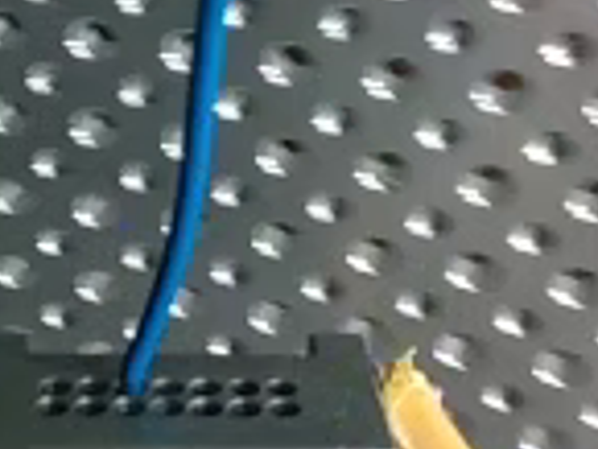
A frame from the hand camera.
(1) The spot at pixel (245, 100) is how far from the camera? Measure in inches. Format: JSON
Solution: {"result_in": 9.9}
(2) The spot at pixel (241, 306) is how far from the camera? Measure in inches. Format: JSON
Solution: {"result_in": 10.8}
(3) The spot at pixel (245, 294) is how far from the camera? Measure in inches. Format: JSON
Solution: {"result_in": 10.7}
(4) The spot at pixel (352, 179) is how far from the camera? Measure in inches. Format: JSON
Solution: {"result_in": 10.0}
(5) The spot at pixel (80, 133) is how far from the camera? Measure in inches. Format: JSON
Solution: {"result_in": 10.2}
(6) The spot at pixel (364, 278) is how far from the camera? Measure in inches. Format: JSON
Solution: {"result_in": 10.4}
